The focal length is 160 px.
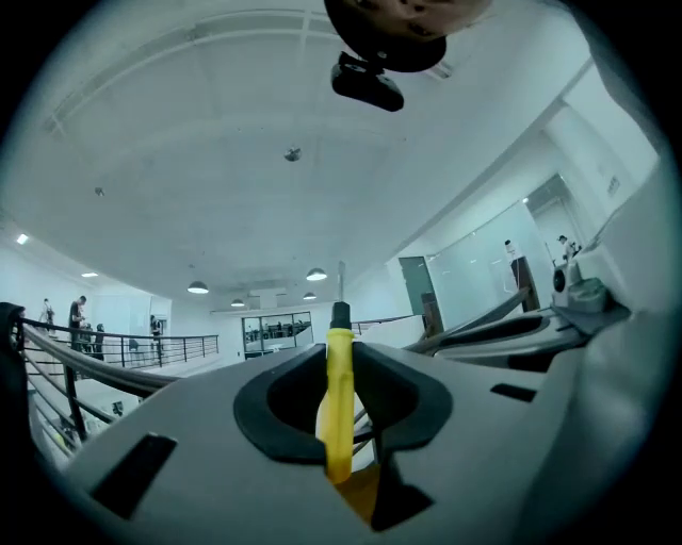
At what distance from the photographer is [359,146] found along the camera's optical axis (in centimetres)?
189.4

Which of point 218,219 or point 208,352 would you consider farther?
point 208,352

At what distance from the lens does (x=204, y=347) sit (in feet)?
13.045

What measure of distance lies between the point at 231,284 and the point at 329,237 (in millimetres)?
3809

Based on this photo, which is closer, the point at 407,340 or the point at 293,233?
the point at 407,340

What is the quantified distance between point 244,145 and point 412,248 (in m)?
3.842

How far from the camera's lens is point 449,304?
3417 mm

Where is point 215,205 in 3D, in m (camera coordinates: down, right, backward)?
(-1.072, -2.133, -2.277)

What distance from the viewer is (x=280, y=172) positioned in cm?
208.9

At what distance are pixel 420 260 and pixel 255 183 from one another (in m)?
3.750

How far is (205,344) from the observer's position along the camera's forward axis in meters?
4.051

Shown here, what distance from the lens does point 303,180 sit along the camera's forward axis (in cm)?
230.3

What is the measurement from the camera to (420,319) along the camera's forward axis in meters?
2.043

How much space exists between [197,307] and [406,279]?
20.483ft

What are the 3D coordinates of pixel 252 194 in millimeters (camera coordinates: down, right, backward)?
(-1206, -1424, -2306)

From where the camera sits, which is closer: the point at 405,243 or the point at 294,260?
the point at 405,243

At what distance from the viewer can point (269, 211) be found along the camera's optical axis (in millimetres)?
2736
